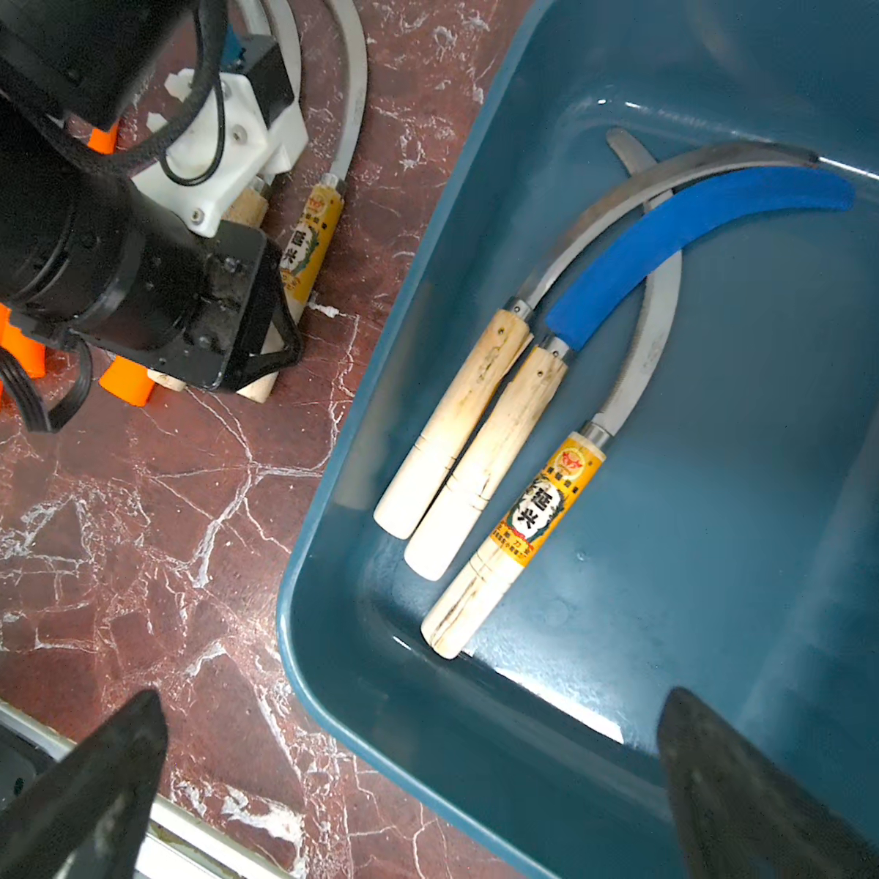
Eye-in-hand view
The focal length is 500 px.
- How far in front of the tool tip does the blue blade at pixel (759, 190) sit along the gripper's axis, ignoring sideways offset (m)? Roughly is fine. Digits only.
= 0.21
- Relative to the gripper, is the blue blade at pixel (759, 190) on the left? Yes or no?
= no
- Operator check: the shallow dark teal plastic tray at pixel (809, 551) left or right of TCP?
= right
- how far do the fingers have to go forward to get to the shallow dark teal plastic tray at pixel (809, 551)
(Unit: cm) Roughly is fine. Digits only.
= 13
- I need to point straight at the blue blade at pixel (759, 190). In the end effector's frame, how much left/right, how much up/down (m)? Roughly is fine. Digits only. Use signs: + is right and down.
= [0.18, -0.08]
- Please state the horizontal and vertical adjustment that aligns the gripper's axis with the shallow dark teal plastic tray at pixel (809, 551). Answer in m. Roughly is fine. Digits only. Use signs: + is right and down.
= [0.19, 0.07]
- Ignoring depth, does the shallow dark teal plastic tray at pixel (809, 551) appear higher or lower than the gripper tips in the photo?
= higher
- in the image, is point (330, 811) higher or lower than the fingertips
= lower
